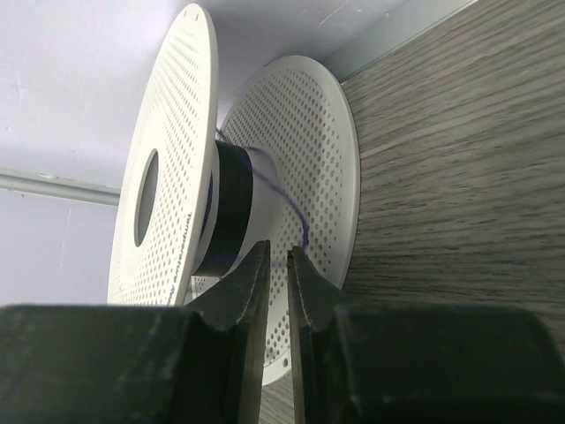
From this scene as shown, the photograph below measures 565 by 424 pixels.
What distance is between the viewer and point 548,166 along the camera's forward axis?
83 mm

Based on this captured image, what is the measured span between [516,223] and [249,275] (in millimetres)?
75

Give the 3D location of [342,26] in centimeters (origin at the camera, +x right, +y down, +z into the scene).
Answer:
(2.9, -9.2, 17.1)

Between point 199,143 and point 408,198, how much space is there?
0.08 m

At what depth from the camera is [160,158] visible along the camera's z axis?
0.597 ft

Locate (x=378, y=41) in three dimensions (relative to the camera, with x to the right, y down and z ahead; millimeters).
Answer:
(40, -72, 145)

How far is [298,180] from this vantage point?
17.1 centimetres

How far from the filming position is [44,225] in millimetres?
607

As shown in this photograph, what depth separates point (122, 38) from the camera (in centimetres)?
20.3

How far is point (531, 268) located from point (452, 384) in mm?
69

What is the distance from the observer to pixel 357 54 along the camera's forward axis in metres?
0.15

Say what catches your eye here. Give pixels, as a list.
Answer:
- thin dark cable (303, 222)

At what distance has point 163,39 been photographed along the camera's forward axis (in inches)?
8.10

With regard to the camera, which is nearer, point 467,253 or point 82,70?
point 467,253

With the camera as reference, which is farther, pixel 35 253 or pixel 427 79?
pixel 35 253

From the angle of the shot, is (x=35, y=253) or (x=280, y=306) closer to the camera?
(x=280, y=306)

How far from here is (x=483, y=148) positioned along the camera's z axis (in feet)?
0.32

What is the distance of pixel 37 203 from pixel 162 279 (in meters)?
0.60
